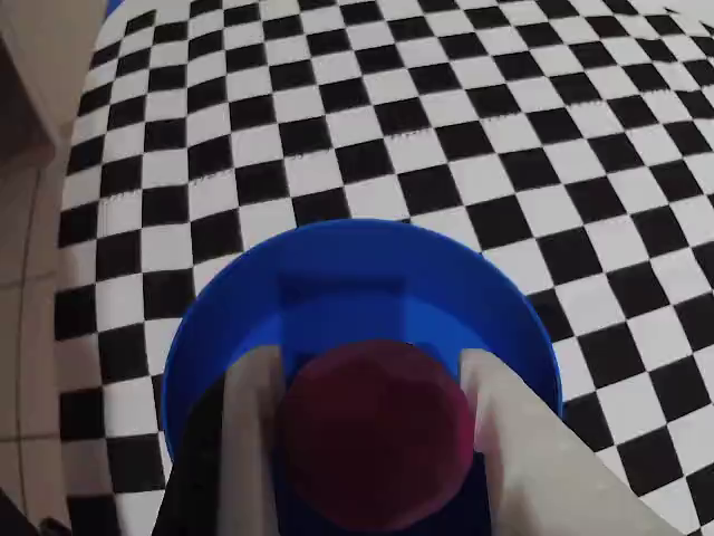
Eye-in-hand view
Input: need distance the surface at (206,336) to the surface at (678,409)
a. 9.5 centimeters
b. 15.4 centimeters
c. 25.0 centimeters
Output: b.
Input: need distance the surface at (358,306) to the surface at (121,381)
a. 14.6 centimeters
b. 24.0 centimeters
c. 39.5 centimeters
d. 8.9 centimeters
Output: d.
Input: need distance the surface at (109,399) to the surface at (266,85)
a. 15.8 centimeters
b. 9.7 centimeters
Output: a.
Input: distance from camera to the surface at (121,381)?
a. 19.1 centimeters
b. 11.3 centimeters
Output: a.
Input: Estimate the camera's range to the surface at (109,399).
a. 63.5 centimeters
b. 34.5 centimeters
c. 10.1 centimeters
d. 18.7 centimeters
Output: d.
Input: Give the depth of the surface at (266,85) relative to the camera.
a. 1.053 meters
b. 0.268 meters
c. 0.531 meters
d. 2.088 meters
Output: b.
